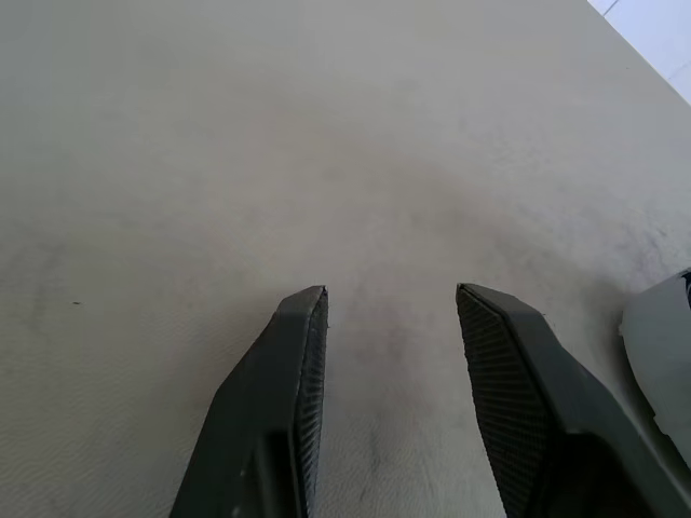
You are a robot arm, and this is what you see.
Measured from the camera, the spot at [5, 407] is 7.8 centimetres away.
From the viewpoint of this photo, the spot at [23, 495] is 7.3 centimetres away.
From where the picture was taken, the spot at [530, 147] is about 21.7 centimetres away.
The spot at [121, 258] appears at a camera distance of 10.2 centimetres.
